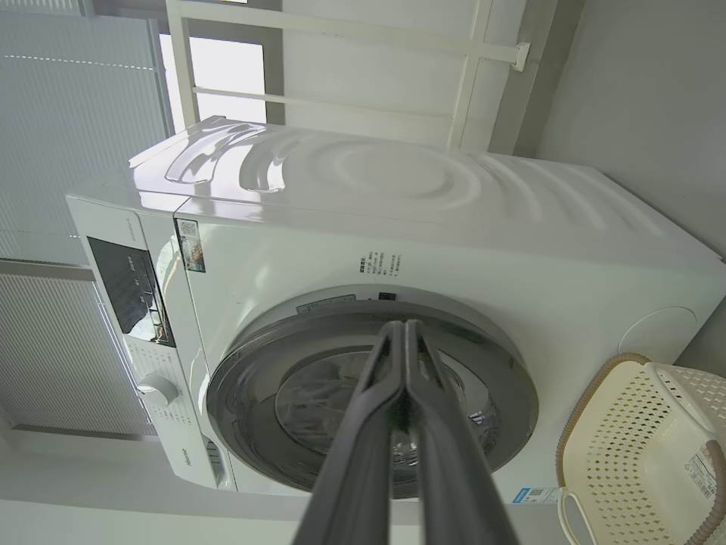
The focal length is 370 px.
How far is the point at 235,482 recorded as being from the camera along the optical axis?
0.69 metres

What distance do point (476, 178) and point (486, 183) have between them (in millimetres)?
22

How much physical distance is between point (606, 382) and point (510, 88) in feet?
3.05

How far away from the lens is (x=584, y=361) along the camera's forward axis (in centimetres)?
49.4

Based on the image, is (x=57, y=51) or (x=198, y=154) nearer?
(x=198, y=154)

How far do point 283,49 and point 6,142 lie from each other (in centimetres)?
92.3

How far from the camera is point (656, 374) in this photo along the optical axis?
389 mm

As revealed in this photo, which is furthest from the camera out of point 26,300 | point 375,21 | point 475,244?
point 26,300

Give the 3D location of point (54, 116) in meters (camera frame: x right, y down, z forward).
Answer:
(-0.931, -0.471, 1.142)

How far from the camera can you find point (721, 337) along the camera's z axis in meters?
0.45

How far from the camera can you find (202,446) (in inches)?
25.56

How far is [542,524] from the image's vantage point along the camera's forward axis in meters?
0.94

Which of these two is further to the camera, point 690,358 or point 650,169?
point 650,169

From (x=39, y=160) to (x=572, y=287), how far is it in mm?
1549

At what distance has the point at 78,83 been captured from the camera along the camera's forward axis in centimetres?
109.4

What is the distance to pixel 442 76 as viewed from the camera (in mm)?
1089

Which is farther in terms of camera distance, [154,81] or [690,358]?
[154,81]

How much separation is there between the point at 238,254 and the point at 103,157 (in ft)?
3.56

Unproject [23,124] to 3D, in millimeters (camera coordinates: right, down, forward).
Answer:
(-1034, -451, 1152)

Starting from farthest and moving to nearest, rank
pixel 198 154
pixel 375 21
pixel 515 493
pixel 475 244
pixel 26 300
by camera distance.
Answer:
pixel 26 300
pixel 375 21
pixel 515 493
pixel 198 154
pixel 475 244

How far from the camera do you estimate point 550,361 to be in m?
0.50

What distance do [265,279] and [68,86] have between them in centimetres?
113.0

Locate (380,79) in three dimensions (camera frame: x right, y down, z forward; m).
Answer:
(0.052, -0.581, 1.106)
